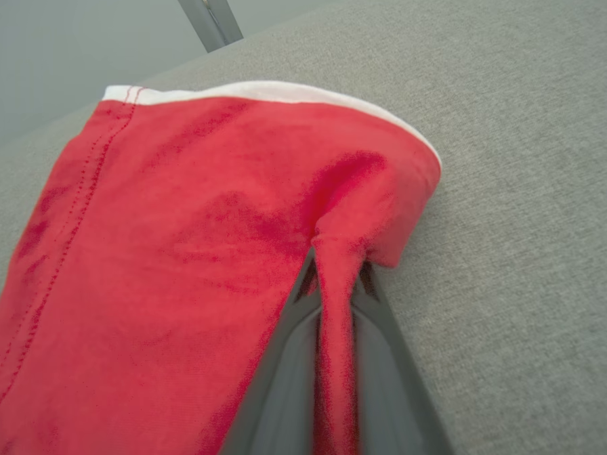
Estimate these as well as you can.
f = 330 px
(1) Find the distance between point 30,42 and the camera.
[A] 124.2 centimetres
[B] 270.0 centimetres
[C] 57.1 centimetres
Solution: [C] 57.1 centimetres
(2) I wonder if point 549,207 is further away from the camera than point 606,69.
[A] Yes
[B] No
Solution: [B] No
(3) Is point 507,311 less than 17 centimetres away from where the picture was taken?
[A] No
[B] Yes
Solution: [B] Yes
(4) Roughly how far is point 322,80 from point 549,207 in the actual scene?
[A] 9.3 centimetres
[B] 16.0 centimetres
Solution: [B] 16.0 centimetres
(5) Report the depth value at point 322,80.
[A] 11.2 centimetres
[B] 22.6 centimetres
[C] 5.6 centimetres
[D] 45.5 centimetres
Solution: [B] 22.6 centimetres
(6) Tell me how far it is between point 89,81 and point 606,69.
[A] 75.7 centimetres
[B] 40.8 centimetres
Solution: [A] 75.7 centimetres
